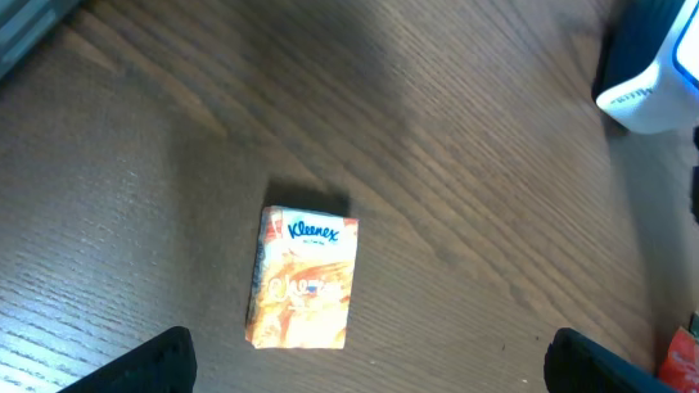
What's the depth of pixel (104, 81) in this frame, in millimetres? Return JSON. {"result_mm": 216}
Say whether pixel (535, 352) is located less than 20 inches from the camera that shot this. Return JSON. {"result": true}
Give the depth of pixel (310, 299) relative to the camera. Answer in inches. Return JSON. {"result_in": 9}
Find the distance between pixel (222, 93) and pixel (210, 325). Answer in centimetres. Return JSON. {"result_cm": 13}
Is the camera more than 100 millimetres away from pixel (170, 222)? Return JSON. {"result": true}
